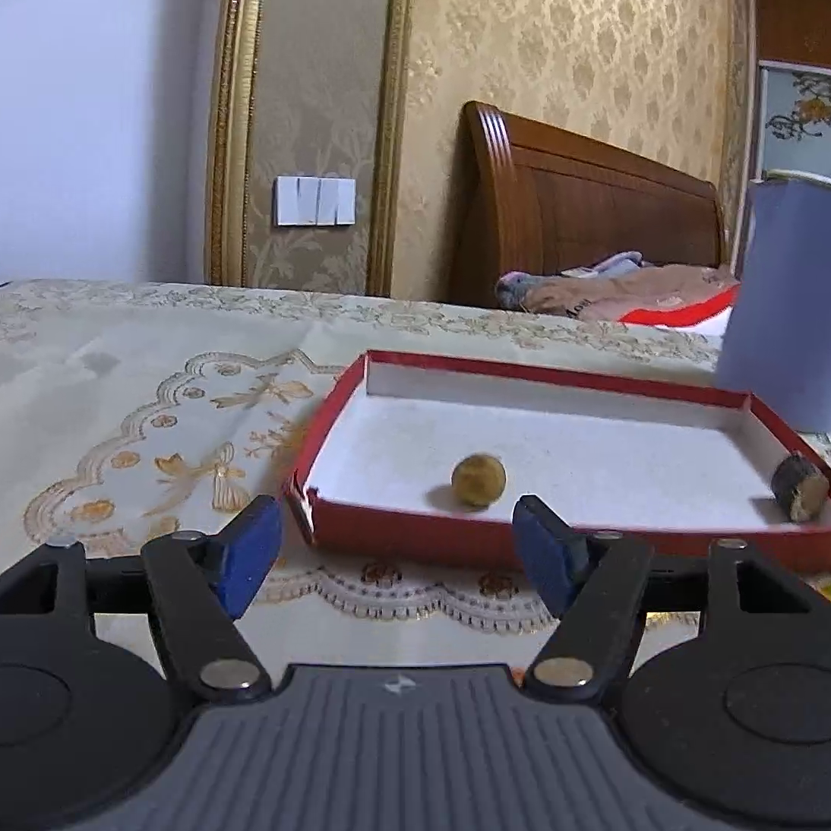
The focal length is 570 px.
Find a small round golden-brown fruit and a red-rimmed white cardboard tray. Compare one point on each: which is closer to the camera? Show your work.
Small round golden-brown fruit: at (477, 480), depth ≈ 29.0 cm
Red-rimmed white cardboard tray: at (667, 462), depth ≈ 35.5 cm
Depths: 29.0 < 35.5
Closer to the camera: small round golden-brown fruit
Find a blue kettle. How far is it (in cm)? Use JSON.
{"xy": [802, 326], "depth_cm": 41.8}
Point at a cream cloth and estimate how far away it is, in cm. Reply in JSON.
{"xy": [105, 415], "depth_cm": 35.7}
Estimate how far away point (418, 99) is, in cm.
117.5
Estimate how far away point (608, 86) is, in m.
1.651
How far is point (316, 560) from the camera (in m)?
0.249
